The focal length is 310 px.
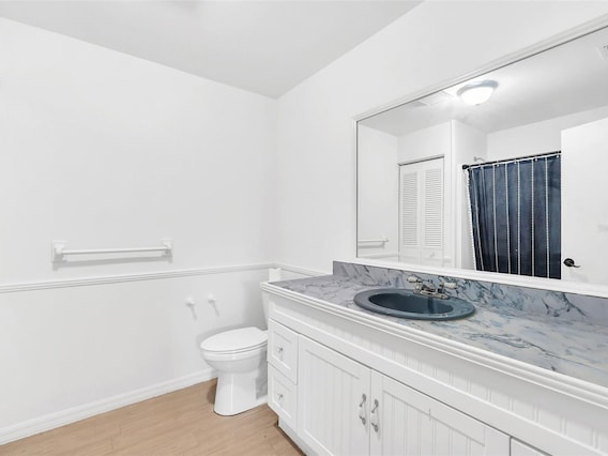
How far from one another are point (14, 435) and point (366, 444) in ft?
6.34

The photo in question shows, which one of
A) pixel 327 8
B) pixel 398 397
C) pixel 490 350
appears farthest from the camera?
pixel 327 8

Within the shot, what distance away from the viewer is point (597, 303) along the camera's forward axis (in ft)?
3.69

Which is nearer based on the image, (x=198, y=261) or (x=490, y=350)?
(x=490, y=350)

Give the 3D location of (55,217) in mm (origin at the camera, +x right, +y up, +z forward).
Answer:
(-1492, 61, 1810)

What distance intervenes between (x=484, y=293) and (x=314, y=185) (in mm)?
1342

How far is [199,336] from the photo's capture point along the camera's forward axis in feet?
7.70

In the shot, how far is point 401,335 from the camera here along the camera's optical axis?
43.6 inches

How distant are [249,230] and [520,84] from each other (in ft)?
6.50

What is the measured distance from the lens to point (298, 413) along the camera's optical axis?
1594 mm

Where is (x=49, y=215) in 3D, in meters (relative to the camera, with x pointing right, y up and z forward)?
(-1.51, 0.07, 1.79)

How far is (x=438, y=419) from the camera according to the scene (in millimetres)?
1017

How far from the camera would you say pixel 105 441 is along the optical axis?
169 cm

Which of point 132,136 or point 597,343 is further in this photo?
point 132,136

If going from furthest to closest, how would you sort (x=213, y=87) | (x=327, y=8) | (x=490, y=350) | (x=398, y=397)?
1. (x=213, y=87)
2. (x=327, y=8)
3. (x=398, y=397)
4. (x=490, y=350)

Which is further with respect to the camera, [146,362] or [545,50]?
[146,362]

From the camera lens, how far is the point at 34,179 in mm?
1755

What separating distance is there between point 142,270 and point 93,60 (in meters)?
1.39

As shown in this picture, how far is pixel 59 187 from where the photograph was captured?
1.82 m

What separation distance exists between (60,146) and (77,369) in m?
1.37

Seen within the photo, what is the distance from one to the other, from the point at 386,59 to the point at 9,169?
223 centimetres

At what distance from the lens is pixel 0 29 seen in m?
1.65

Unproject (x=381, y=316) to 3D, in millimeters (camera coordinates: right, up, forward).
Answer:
(301, -346, 1230)
